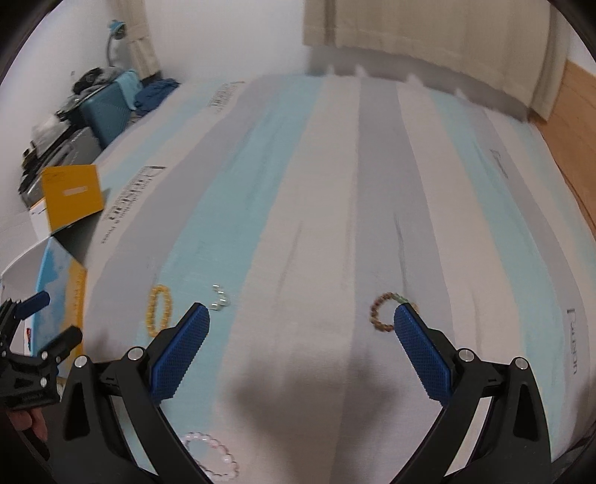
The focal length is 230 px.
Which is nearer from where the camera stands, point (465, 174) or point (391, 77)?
point (465, 174)

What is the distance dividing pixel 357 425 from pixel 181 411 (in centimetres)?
20.8

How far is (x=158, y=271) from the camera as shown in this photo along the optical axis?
305 mm

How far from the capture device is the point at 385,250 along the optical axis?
0.323 meters

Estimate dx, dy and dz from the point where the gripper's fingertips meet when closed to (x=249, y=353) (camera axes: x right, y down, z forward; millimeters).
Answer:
(-66, 93, 111)

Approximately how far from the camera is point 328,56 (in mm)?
761

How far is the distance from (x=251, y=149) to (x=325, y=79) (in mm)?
543

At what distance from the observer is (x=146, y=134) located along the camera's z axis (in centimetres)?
63.5

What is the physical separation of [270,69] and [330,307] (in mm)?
1065

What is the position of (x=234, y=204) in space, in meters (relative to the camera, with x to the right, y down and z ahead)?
(-0.123, -0.068, 0.388)

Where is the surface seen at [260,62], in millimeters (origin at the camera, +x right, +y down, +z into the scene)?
(-202, -833, 809)

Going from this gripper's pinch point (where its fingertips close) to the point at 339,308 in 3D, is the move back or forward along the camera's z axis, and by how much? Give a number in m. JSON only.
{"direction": "forward", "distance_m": 0.143}

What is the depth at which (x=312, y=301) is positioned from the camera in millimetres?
279

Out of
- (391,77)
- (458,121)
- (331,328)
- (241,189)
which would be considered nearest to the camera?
(331,328)

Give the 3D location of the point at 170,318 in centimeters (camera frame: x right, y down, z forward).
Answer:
(-18.3, 10.4, 26.1)

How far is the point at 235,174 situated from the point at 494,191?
61.5 centimetres

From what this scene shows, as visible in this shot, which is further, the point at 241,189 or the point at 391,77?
the point at 391,77

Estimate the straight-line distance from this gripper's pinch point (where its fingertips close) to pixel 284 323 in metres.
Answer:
0.149

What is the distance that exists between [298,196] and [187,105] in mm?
755

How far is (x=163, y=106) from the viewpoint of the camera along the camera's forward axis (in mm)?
769

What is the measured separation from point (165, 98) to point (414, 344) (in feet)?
4.128

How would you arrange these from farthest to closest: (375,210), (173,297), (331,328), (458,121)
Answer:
(458,121) > (375,210) > (173,297) > (331,328)

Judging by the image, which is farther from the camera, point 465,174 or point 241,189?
point 465,174

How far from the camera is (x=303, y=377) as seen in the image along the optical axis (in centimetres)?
22.4

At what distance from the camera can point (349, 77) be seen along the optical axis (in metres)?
0.759

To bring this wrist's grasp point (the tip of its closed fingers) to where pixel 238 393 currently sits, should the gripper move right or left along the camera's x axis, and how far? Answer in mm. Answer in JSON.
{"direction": "left", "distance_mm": 76}

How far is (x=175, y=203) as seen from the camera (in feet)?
1.306
